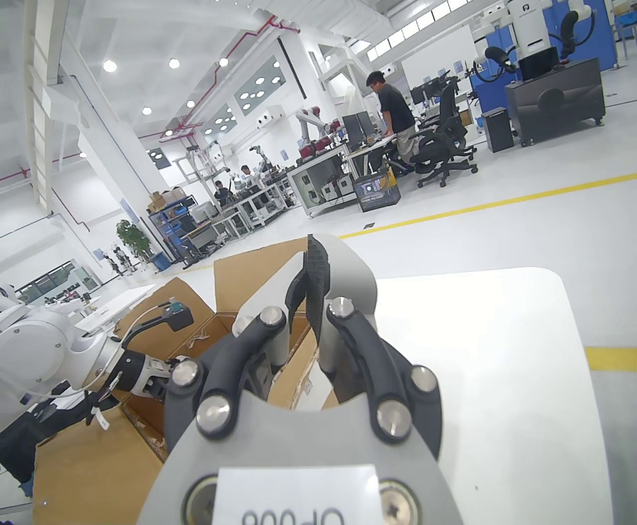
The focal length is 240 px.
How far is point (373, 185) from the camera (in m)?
2.949
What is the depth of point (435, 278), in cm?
53.1
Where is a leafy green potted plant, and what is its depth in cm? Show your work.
Pixel: (132, 235)
Endpoints: (119, 222), (150, 257)
Apparent span = √((150 − 119)² + (257 − 222)²) = 47 px
Actual span ≈ 88.7 cm
Distance = focal length × actual span ÷ apparent span = 240 × 88.7 ÷ 47 = 452.9 cm
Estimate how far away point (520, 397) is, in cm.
27.3
